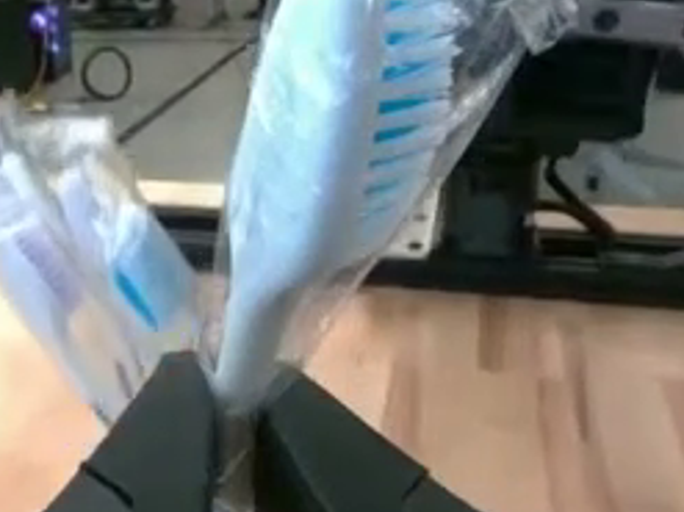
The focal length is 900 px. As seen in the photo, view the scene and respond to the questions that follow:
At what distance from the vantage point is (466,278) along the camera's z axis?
60.9cm

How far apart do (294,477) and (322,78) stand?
0.119ft

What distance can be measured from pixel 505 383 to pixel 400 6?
0.45 m

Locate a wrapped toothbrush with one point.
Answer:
(339, 95)

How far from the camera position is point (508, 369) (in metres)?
0.53

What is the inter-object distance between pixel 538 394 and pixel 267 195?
1.450ft

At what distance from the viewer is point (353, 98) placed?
0.09 meters

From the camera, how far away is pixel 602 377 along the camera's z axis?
530 millimetres

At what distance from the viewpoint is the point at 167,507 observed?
6.8cm

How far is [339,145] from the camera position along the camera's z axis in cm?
8.6

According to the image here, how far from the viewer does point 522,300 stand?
2.013 ft

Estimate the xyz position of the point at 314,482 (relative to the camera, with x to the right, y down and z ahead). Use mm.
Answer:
(-3, 19, 75)

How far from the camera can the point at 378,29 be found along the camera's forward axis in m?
0.09

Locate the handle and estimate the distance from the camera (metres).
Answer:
(222, 391), 0.095 metres

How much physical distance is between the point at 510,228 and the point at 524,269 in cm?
3.0

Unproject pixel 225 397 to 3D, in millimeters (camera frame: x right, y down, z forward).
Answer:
(-12, 15, 94)
